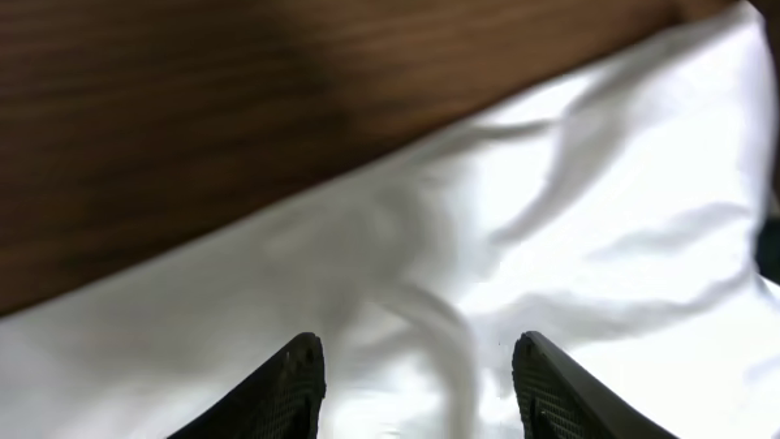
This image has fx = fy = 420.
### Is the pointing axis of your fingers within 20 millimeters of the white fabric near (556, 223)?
No.

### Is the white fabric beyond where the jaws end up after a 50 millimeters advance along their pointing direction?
Yes.

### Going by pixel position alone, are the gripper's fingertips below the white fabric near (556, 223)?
Yes.

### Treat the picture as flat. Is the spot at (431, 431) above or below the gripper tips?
Below.

